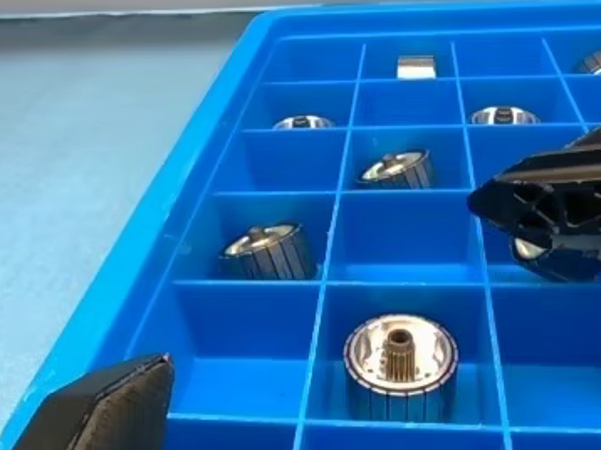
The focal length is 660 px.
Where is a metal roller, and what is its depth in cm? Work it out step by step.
Position in the image: (402, 360)
Edge pixels: (344, 364), (456, 371)
Span in pixels = √((456 - 344)² + (371 - 364)²) = 112 px
Real span ≈ 3.3 cm
Distance from the camera = focal length · real span / span in pixels = 660 · 3.3 / 112 = 19.4 cm
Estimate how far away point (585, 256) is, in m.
0.203
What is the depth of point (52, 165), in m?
0.385
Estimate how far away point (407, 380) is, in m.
0.191
